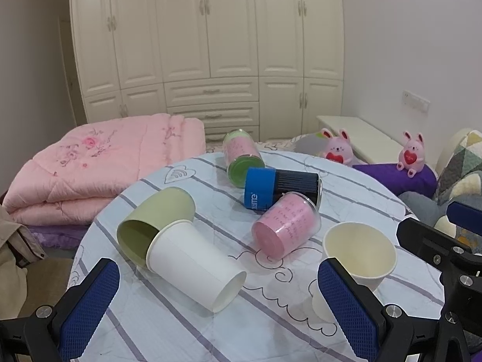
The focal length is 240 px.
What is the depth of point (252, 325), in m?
0.208
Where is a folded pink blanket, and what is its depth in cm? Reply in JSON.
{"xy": [105, 167], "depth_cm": 88.3}
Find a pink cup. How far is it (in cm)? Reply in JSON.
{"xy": [287, 225], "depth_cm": 26.4}
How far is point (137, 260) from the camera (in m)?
0.279
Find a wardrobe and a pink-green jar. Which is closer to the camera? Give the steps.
Wardrobe: pixel (207, 31), depth ~ 160.3 cm
Pink-green jar: pixel (242, 156), depth ~ 39.5 cm
Comparison: 39.5 < 160.3
Answer: pink-green jar
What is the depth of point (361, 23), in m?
1.254
